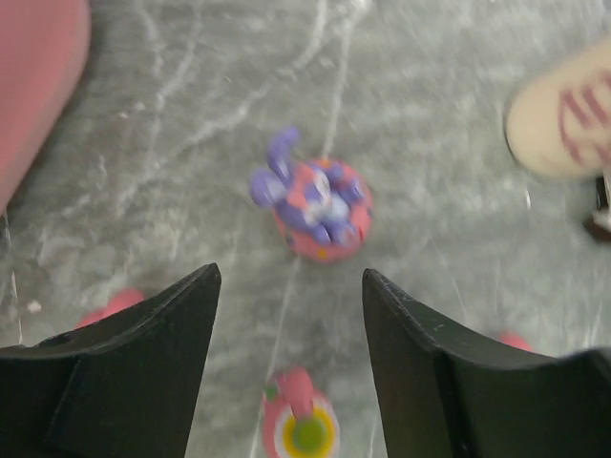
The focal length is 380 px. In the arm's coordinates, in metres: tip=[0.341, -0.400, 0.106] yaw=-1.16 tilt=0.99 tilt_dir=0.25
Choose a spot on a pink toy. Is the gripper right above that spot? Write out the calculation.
Pink toy: pixel (301, 424)
Spot straight below the gripper: (262, 271)
Error right in the picture ~ 0.014 m
Error up in the picture ~ -0.073 m
Picture right, in the arm's axes = (cos(yaw), sin(yaw)) = (cos(-1.16), sin(-1.16)) = (0.399, -0.917)
Picture up, in the arm's axes = (-sin(yaw), cos(yaw)) = (0.917, 0.399)
Move = error right * picture right + error up * picture up = 0.014 * (0.399, -0.917) + (-0.073) * (0.917, 0.399) = (-0.061, -0.042) m
New position = tip + move = (0.341, -0.400) + (-0.061, -0.042) = (0.280, -0.442) m
Distance to move = sqrt((-0.061)**2 + (-0.042)**2) = 0.074 m
Lined up (within 0.02 m)? 0.074 >= 0.02, so no
